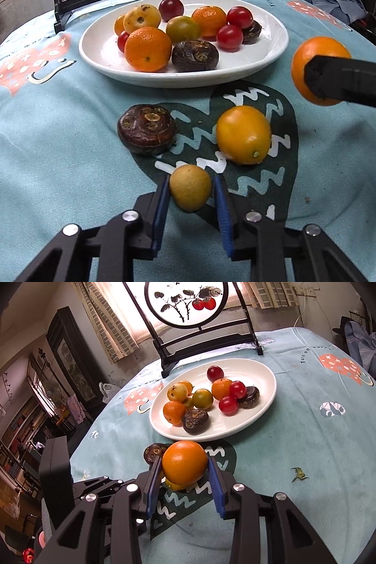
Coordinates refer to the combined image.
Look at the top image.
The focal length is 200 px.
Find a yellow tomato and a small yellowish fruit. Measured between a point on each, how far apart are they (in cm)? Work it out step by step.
Yellow tomato: pixel (243, 134), depth ≈ 11.6 cm
Small yellowish fruit: pixel (190, 192), depth ≈ 10.7 cm
Difference in the image plane ≈ 4.5 cm
Depth difference = 11.6 − 10.7 = 0.9 cm
Distance = √(difference in the image plane² + depth difference²) = √(4.5² + 0.9²) = 4.6 cm
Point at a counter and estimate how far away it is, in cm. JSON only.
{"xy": [28, 149], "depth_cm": 13.8}
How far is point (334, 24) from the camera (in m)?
0.310
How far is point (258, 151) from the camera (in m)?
0.113
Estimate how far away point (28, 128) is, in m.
0.153
